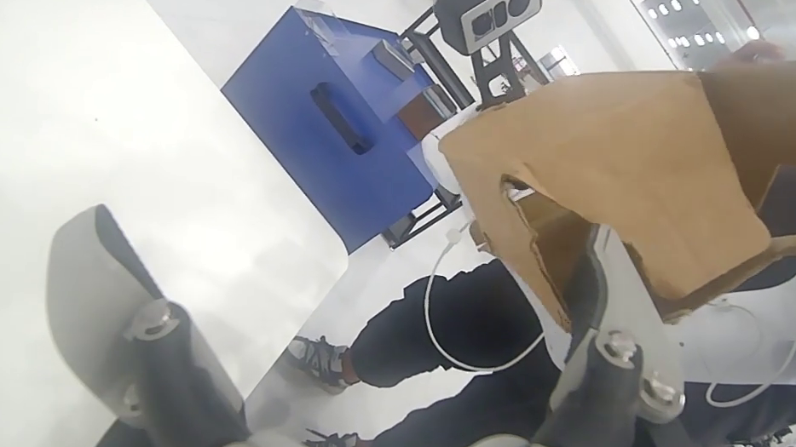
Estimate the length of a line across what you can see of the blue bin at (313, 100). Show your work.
Actual size ≈ 40.4 cm
Edges: (276, 23), (421, 204)
Size in the image = √((421 - 276)² + (204 - 23)²) = 232 px
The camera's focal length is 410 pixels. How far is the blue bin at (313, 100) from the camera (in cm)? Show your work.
Distance = focal length × actual size / size in the image = 410 × 40.4 / 232 = 71.4 cm
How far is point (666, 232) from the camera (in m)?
0.115
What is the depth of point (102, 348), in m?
0.073
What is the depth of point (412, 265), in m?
2.282
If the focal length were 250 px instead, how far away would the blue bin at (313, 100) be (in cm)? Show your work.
Distance = focal length × actual size / size in the image = 250 × 40.4 / 232 = 43.5 cm
